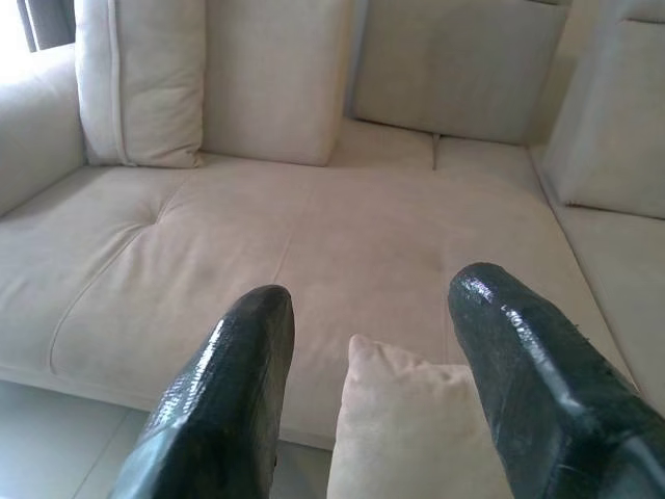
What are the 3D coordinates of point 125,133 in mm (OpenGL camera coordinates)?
(-437, 251, -875)

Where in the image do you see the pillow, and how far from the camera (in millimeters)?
(416,426), 410 millimeters

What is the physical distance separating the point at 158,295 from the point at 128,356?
0.10m

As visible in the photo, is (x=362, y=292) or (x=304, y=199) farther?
(x=304, y=199)

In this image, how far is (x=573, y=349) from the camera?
6.4 cm

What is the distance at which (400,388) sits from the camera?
0.42m

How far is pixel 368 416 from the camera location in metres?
0.43

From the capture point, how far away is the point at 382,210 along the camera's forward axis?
86.7 centimetres

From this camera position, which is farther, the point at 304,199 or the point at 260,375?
the point at 304,199

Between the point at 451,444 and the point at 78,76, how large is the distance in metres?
0.97

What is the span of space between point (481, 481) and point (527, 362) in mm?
416

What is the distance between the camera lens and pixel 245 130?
97.0 centimetres

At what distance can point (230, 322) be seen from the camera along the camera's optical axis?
0.249ft

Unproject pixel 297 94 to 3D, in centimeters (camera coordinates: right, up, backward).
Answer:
(-8.0, 35.5, -93.3)

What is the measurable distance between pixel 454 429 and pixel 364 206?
0.54 metres

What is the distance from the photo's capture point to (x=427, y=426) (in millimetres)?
408

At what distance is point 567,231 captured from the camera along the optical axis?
0.92 metres

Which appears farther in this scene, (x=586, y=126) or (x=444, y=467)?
(x=586, y=126)
